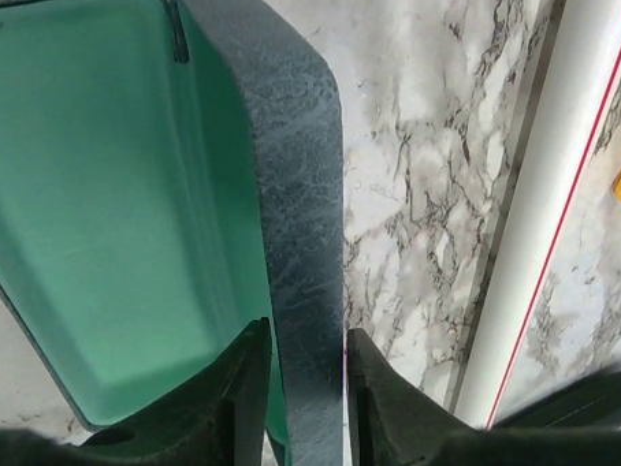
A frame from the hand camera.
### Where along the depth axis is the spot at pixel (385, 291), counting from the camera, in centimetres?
It's 25.4 cm away.

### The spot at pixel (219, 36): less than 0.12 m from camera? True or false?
true

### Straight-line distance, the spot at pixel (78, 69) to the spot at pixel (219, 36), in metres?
Around 0.067 m.

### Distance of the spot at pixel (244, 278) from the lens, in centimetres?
It's 17.6 cm away.

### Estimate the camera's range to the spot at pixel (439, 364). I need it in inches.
Close to 12.4 in.

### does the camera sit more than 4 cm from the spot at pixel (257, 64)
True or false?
true

